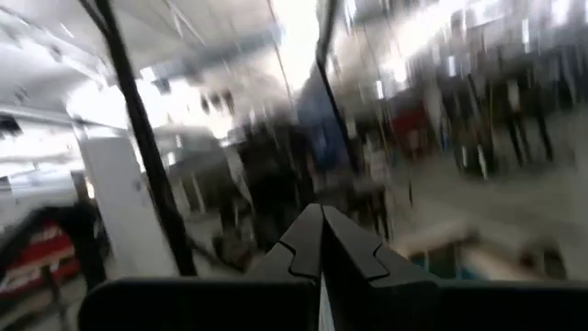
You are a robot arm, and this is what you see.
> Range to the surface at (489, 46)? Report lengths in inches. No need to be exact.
173 inches
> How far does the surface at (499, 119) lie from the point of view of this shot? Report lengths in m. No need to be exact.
4.55 metres
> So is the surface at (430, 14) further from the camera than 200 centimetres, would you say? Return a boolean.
true
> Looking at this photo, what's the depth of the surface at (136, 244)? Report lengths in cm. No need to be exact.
367 centimetres
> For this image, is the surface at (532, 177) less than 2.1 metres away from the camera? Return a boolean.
false
